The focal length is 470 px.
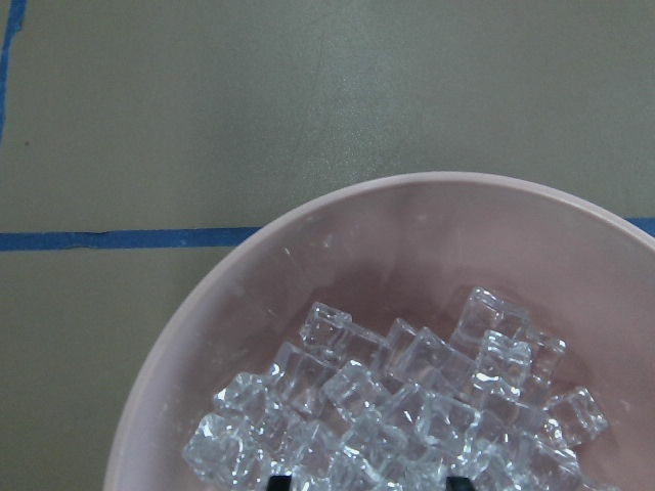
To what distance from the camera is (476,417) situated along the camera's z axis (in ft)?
0.60

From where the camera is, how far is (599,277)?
0.550 feet

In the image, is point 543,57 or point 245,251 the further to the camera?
point 543,57

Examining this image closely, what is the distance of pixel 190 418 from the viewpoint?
0.17 meters

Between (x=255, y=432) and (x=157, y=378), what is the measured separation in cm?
5.5

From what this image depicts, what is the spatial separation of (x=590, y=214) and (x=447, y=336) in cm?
8.3

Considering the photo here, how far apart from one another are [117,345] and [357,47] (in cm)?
21.1

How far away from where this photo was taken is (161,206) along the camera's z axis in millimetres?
256

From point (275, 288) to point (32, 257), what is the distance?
0.510 ft

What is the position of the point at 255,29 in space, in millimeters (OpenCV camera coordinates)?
(-44, -128, 283)

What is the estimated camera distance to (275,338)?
0.20 meters

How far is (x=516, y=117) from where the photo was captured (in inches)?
10.43

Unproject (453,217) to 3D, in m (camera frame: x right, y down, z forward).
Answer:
(0.045, -0.010, 0.170)

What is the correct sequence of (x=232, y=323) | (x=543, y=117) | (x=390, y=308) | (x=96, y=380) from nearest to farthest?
(x=232, y=323) < (x=390, y=308) < (x=96, y=380) < (x=543, y=117)

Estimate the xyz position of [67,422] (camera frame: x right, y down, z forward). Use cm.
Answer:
(-12.7, 8.7, 22.9)

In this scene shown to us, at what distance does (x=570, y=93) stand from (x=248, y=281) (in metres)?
0.22

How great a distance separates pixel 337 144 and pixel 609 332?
15.9 cm

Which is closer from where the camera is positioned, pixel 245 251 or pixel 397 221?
pixel 245 251

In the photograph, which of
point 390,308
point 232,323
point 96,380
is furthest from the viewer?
point 96,380

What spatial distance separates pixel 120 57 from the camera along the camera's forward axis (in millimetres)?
279

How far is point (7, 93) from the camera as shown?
0.902 ft

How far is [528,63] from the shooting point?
273 mm

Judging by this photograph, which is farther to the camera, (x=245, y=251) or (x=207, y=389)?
(x=207, y=389)
